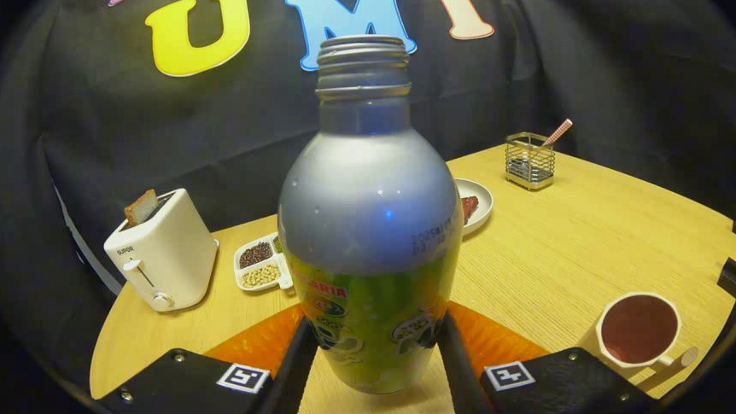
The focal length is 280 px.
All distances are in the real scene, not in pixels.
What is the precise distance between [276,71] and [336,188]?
65.2 cm

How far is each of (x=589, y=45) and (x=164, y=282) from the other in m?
1.27

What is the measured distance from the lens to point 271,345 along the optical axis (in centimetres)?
9.9

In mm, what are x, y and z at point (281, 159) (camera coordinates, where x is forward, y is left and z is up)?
(660, 215, 134)

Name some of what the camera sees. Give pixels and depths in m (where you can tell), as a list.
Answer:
- green label (376,320): 0.090 m
- white plate (476,205): 0.445 m
- orange flat coaster (498,341): 0.094 m
- straw (560,131): 0.407 m
- handle (684,360)
- light wooden round table (592,243): 0.290 m

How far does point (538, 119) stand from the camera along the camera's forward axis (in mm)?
835

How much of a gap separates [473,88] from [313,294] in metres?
0.88

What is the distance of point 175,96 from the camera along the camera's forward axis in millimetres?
503

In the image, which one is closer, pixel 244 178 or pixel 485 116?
pixel 244 178

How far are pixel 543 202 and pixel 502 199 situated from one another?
0.251 ft

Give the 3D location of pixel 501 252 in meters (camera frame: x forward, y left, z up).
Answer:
(0.343, -0.179, -0.072)

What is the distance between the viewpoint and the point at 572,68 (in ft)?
2.09

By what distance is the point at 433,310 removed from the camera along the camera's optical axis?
0.325 ft

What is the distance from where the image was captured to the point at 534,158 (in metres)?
0.48

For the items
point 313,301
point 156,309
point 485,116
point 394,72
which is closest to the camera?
point 394,72

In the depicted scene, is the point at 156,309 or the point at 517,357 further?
the point at 156,309

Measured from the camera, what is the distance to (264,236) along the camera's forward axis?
1.776ft

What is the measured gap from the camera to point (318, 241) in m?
0.08
